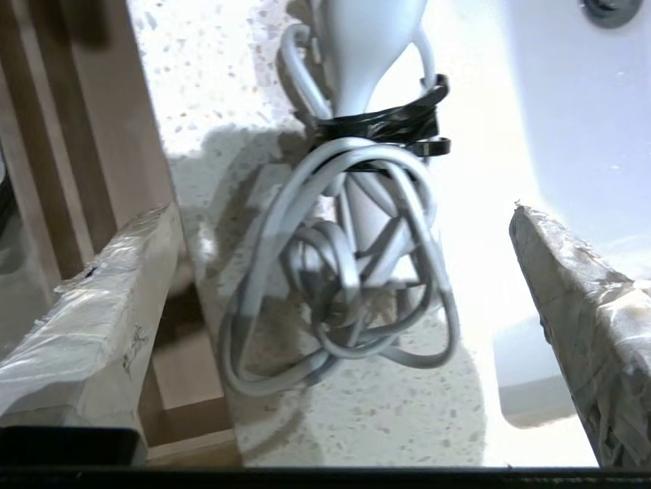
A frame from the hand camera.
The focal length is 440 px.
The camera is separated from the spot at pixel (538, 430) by 222mm.
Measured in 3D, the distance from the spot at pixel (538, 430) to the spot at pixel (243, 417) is 147mm.
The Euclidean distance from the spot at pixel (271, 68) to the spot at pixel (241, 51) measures 14mm.
